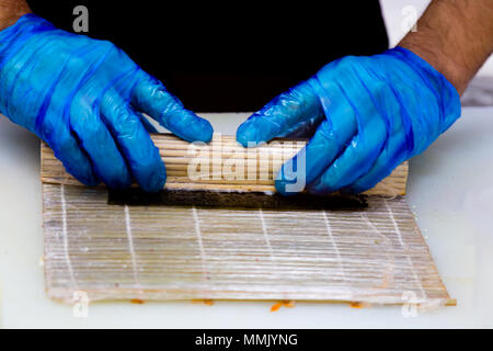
Is distance camera to the bamboo sushi mat smaller than 30 cm? no
Is distance camera to the left blue glove at (x=357, y=120) smaller than 98 cm? yes
Is distance camera to the spot at pixel (x=29, y=204) smaller than 100 cm? yes
Is distance camera to the spot at pixel (x=360, y=20) smaller than 40 cm? no
Is distance camera to the spot at pixel (x=389, y=103) smaller than 100 cm? yes
Is distance camera to the spot at pixel (x=134, y=256) smaller than 91 cm? yes
Estimate the true distance between the spot at pixel (x=389, y=103) and the left blue glove at (x=357, y=120). Report lengths in cm. The estimated distance from the left blue glove at (x=357, y=120) to the spot at pixel (x=389, y=103) is 2.7 cm.
